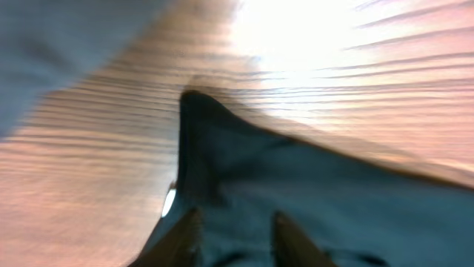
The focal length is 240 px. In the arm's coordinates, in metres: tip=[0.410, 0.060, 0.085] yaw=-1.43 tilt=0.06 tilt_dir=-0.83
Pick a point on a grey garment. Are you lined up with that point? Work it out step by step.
Grey garment: pixel (63, 35)
Where the gripper would land: (230, 129)
Error right in the image ≈ -0.104 m
Error up in the image ≈ 0.064 m
Image right, in the arm's axes = (cos(yaw), sin(yaw)) = (cos(-1.43), sin(-1.43)) = (0.140, -0.990)
Image up, in the arm's axes = (-sin(yaw), cos(yaw)) = (0.990, 0.140)
Move = error right × image right + error up × image up = -0.104 × (0.140, -0.990) + 0.064 × (0.990, 0.140) = (0.049, 0.112) m
Goal = tip + move = (0.410, 0.060) + (0.049, 0.112) = (0.459, 0.172) m
Length of the move = √(0.049² + 0.112²) = 0.122 m
Lined up (within 0.02 m)? 0.122 ≥ 0.02, so no
